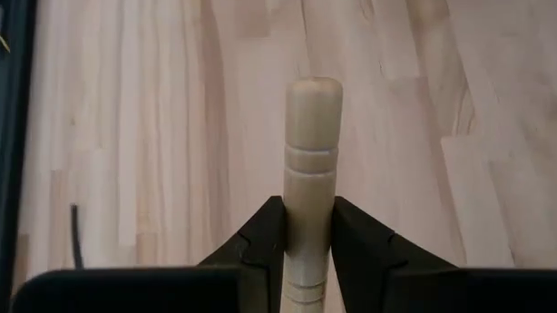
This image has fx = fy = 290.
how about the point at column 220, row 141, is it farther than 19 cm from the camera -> yes
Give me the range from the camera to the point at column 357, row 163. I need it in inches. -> 13.5 in
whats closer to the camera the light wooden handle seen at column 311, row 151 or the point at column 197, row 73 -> the light wooden handle seen at column 311, row 151
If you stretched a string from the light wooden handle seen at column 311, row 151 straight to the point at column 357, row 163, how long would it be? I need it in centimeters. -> 26.8 cm
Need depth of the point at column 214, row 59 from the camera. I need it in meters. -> 0.391 m
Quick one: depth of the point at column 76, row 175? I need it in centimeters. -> 37.5 cm
